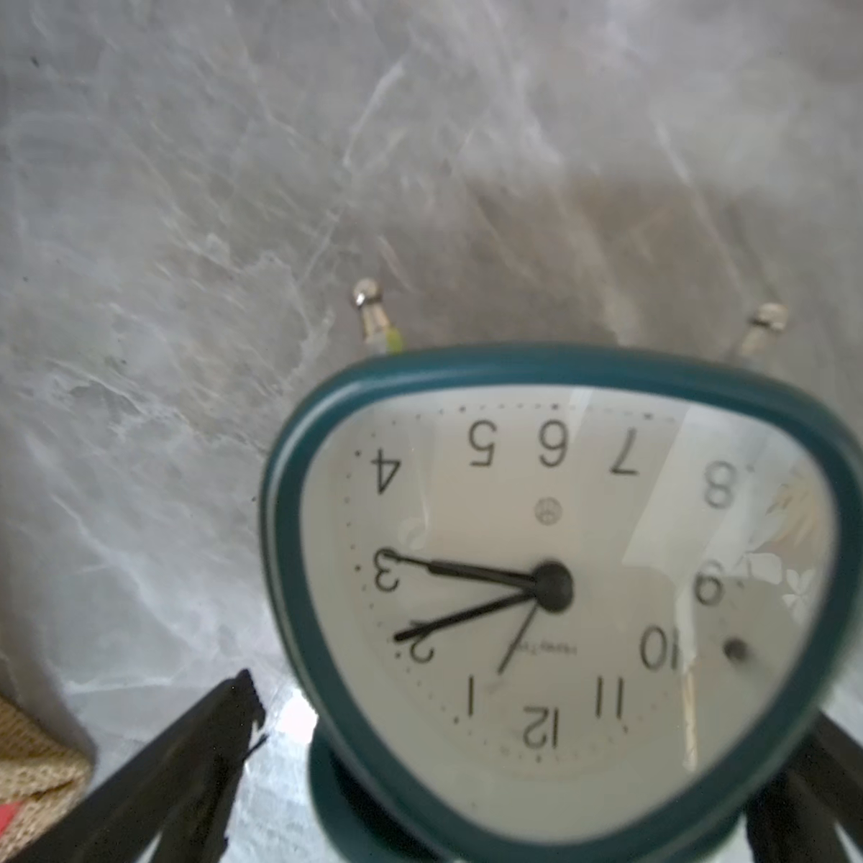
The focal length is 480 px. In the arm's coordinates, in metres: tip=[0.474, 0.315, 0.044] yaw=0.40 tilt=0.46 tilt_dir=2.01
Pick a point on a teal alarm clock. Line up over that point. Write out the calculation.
Teal alarm clock: at (552, 583)
Going straight down, the gripper lands at: (488, 705)
Gap right in the picture ≈ 0.010 m
Gap up in the picture ≈ 0.027 m
Picture right, in the arm's axes = (cos(yaw), sin(yaw)) = (cos(0.40), sin(0.40)) = (0.921, 0.389)
Picture up, in the arm's axes = (-sin(yaw), cos(yaw)) = (-0.389, 0.921)
Move = gap right × picture right + gap up × picture up = 0.010 × (0.921, 0.389) + 0.027 × (-0.389, 0.921) = (-0.001, 0.029) m
Target = tip + move = (0.474, 0.315) + (-0.001, 0.029) = (0.473, 0.344) m
Distance to move = √((-0.001)² + 0.029²) = 0.029 m
Lined up before moving (within 0.02 m)? 0.029 ≥ 0.02, so no
